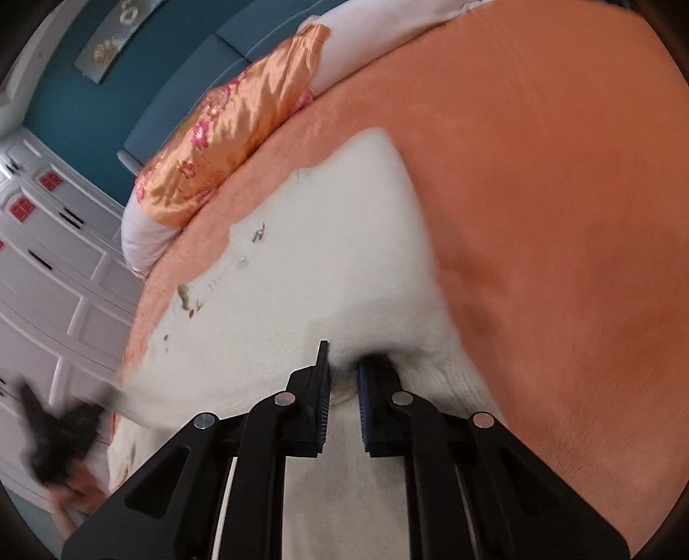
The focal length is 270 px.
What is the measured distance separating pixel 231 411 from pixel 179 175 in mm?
690

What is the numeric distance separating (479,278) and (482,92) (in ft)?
0.588

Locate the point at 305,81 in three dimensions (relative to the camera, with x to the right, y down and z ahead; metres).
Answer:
(-0.088, -0.434, 0.456)

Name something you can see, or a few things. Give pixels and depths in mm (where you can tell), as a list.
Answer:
- white pillow [142,237]: 691 mm
- orange blanket [538,216]: 95 mm
- orange floral satin pillow [228,138]: 538 mm
- sweater [302,267]

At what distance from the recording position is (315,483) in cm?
9.7

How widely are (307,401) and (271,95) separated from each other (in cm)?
61.9

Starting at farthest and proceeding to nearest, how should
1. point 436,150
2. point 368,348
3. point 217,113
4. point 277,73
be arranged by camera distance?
point 217,113
point 277,73
point 436,150
point 368,348

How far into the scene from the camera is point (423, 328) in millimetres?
100

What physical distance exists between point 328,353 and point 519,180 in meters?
0.127

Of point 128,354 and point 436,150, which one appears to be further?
point 128,354

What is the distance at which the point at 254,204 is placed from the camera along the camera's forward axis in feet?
1.076

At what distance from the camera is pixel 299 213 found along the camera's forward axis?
0.205 meters

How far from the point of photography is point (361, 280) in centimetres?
12.9

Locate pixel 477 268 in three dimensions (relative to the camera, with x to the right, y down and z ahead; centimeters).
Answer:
(5.8, -0.5, 10.5)

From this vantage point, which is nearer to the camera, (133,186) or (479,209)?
(479,209)

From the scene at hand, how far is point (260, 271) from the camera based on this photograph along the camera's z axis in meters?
0.209

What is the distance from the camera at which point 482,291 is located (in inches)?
3.87

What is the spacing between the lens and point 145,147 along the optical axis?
1.087 m
